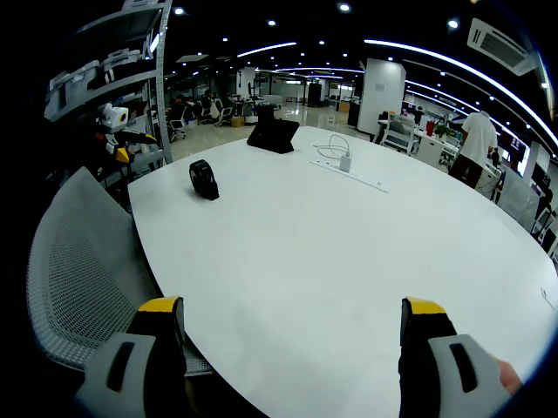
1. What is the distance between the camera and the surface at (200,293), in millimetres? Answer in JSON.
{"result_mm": 243}
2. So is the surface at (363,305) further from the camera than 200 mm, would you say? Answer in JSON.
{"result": true}
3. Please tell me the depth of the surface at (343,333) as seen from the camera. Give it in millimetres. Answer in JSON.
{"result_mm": 203}
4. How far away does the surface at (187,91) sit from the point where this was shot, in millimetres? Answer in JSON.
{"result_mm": 4747}
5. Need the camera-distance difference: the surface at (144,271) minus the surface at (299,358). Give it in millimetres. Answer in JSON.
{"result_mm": 89}
